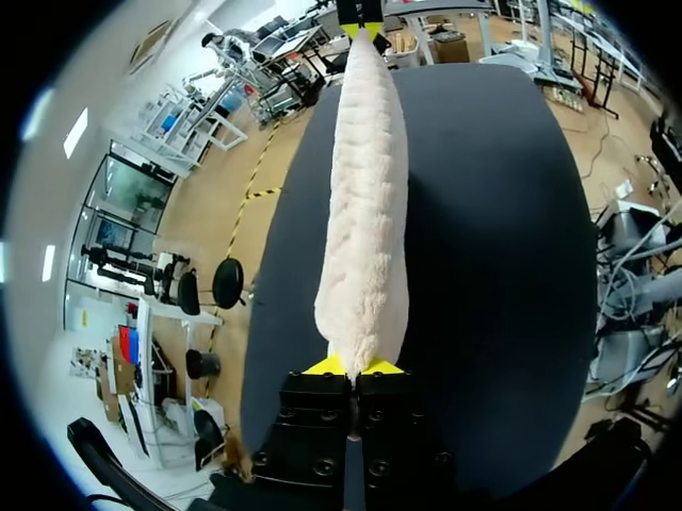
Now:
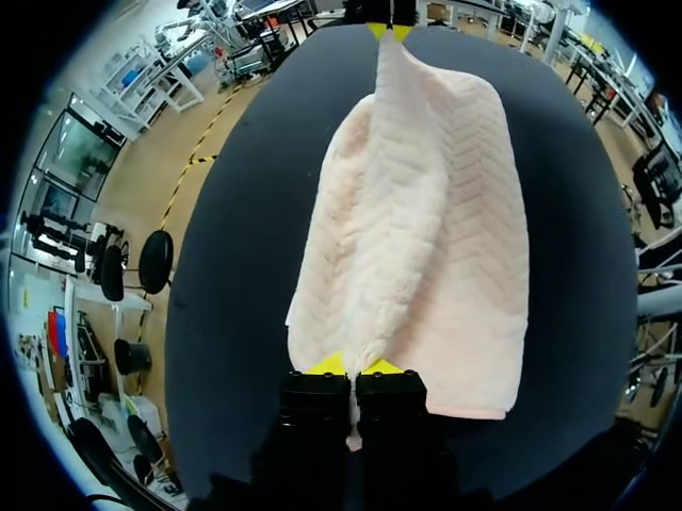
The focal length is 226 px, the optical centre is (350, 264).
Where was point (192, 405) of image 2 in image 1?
[263, 358]
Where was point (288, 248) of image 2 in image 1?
[316, 269]
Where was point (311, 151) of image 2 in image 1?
[324, 214]
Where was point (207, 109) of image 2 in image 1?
[252, 146]
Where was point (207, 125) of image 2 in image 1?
[256, 161]
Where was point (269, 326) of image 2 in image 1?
[308, 307]
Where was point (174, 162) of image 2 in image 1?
[230, 196]
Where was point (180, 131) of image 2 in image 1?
[232, 168]
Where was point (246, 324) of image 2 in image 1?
[297, 307]
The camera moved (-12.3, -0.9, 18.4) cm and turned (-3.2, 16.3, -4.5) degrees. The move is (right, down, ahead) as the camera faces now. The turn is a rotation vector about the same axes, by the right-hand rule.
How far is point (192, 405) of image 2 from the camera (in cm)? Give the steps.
In image 1: (263, 358)
Lens distortion: too large to triangulate
Estimated depth ≈ 17.9 cm
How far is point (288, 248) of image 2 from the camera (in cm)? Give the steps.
In image 1: (316, 269)
Lens distortion: small
Without the rotation = (316, 269) rotated by (3.2, -16.3, 4.5) degrees = (246, 251)
Disparity in x = 246 − 288 = -42 px
Pixels from centre = 246 − 350 = -104 px
Depth = (focal length × move right − pixels from centre × move ahead) ÷ disparity = (226 × (-12.3) − (-104) × 18.4) ÷ (-42) = (-2779.8 − (-1913.6)) ÷ (-42) = -866.2 ÷ (-42) = 20.6 cm
